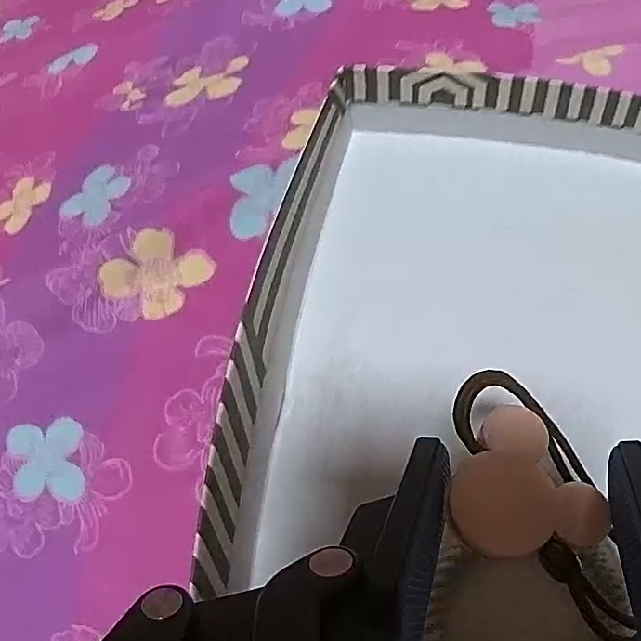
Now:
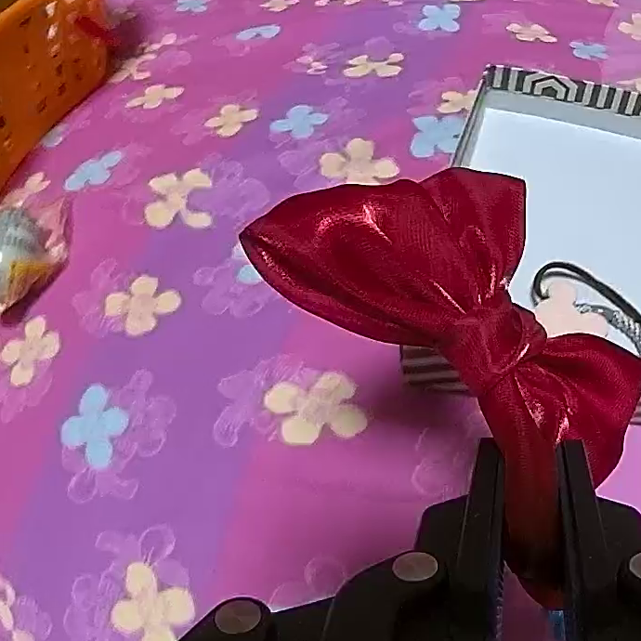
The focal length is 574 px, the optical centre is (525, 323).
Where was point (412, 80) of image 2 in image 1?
[251, 99]
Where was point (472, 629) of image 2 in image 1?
on the gripper
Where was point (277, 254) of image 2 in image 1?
moved
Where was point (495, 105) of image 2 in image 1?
[362, 126]
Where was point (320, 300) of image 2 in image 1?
moved
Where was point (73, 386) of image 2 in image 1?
out of view
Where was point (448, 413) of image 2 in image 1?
out of view
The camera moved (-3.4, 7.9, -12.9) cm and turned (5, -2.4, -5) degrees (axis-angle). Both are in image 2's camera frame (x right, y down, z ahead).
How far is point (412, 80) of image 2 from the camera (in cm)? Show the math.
In image 1: (251, 99)
Lens distortion: too large to triangulate
Depth ≈ 39.7 cm
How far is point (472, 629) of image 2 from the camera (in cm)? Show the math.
In image 1: it moves with the camera, so can't triangulate
Depth ≈ 7.0 cm
